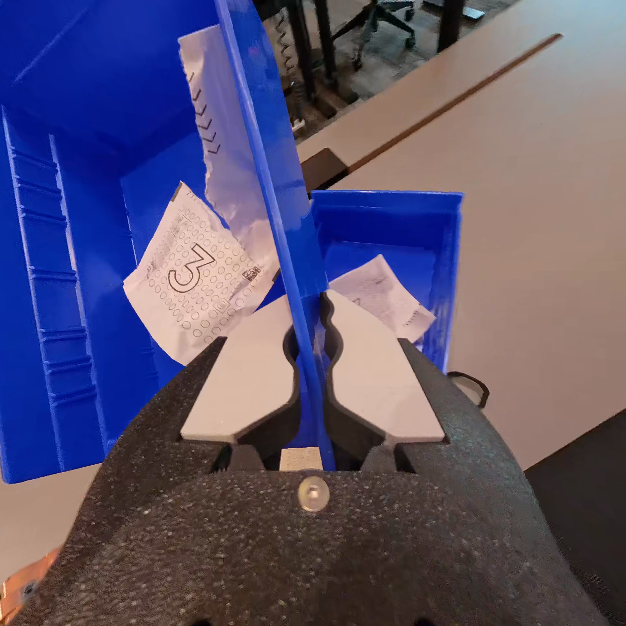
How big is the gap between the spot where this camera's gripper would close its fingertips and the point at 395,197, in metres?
0.296

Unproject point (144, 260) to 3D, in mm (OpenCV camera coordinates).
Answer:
(-137, -43, 215)

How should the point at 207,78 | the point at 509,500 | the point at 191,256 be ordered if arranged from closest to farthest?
the point at 509,500 → the point at 207,78 → the point at 191,256

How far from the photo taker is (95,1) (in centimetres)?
15.9

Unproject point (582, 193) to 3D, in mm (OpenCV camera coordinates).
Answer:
(439, -194, 428)

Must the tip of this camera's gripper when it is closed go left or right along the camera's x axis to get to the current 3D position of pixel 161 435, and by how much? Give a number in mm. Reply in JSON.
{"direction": "left", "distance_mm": 36}

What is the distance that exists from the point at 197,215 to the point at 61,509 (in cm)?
48.2

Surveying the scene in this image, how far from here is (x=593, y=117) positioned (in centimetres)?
47.7

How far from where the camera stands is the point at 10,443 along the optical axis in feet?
0.530

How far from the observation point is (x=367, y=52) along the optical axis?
2.024m

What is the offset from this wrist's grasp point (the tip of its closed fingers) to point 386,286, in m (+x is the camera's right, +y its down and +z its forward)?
(0.112, -0.030, 0.252)

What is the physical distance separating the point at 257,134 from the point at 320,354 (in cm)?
9.2

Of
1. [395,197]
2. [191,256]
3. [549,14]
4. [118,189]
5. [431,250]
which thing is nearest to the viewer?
[191,256]

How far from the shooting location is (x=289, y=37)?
95.82 inches

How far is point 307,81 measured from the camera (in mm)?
1835

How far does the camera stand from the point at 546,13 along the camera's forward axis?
0.607m

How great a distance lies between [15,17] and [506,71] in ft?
2.730

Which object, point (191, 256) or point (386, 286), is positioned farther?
point (386, 286)

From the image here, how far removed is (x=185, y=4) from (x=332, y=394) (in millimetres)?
257

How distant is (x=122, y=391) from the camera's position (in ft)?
0.717

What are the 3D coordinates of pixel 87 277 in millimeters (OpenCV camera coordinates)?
(-186, -29, 216)

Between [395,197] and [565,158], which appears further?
[565,158]

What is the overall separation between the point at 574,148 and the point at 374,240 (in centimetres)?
39.2

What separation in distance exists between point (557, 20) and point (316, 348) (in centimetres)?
99.6

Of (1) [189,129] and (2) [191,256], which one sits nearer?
(2) [191,256]

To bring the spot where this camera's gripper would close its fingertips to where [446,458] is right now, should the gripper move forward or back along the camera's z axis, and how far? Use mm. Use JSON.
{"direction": "back", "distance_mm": 85}

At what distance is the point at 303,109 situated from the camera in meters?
1.947
